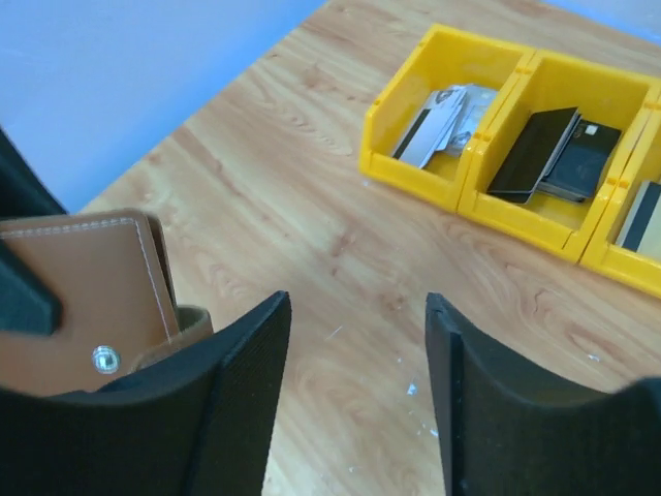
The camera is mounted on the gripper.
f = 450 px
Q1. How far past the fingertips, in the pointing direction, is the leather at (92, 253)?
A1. 0.009 meters

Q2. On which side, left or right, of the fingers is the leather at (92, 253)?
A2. left

